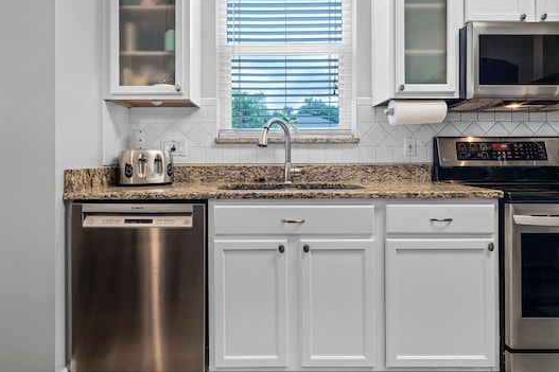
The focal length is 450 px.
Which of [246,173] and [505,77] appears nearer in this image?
[505,77]

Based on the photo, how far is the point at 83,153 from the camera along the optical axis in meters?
2.14

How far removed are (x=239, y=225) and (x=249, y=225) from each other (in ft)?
0.16

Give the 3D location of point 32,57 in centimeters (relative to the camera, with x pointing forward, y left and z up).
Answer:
(185, 104, 54)

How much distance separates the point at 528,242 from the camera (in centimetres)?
198

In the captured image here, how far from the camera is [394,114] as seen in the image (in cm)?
245

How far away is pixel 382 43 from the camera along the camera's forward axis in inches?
97.9

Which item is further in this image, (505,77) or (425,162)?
(425,162)

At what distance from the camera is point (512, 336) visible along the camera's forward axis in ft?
6.52

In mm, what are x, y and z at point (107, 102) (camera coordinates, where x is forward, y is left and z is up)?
(2413, 937, 457)

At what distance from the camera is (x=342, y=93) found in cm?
286

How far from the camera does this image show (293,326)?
203 centimetres

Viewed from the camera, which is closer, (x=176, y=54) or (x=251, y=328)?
(x=251, y=328)

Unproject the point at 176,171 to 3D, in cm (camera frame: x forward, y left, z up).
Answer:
(266, 62, 9)

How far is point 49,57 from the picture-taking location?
1856mm

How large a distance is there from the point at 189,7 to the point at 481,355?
2226 mm

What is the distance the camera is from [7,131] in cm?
185

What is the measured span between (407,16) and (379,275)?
1347 mm

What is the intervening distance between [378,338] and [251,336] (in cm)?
57

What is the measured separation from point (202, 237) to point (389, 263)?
2.78 feet

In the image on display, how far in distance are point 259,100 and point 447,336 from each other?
1.71 metres
